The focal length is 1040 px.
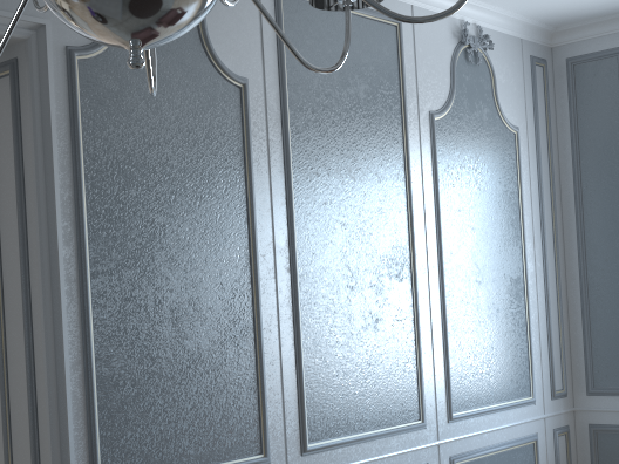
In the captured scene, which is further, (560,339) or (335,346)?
(560,339)

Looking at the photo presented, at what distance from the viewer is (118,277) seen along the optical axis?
3378 mm

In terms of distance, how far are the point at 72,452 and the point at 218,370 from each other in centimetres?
69

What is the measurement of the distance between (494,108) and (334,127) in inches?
51.5

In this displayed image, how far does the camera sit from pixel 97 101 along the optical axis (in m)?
3.38

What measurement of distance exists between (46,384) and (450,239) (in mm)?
2321

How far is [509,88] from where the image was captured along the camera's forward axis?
544 centimetres

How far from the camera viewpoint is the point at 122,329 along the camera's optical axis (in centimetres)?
337

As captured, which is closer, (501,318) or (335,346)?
(335,346)

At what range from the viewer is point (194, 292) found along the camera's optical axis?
362cm

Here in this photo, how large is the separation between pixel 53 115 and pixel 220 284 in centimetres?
88

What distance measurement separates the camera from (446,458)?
4.71 metres

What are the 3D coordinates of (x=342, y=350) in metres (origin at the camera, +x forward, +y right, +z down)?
(4.22, 0.14, 0.49)

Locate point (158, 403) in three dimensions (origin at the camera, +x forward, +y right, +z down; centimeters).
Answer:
(345, -51, 58)

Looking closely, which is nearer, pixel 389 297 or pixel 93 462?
pixel 93 462

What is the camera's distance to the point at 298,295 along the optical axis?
402 centimetres

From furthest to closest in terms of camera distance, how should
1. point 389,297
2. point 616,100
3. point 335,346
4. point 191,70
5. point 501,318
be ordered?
point 616,100
point 501,318
point 389,297
point 335,346
point 191,70

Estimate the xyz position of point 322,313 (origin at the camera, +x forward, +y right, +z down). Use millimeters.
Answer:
(4143, 54, 326)

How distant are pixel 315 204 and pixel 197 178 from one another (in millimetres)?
645

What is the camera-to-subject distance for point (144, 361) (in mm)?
3426

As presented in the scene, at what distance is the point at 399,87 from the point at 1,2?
2030 millimetres

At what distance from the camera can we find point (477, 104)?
5186 millimetres

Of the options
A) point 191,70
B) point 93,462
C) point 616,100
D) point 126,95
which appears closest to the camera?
point 93,462
